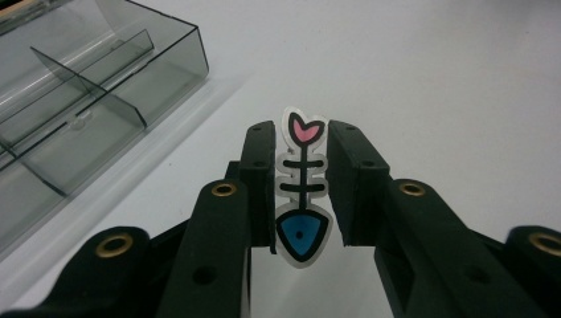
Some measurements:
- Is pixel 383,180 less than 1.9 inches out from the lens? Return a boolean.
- false
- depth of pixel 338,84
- 8.2 inches from the camera.
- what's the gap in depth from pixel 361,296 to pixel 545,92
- 2.5 inches more distance.
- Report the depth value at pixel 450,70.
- About 8.2 inches.
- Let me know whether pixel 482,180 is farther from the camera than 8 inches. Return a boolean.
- false
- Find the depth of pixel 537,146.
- The camera is 6.6 inches from pixel 537,146.
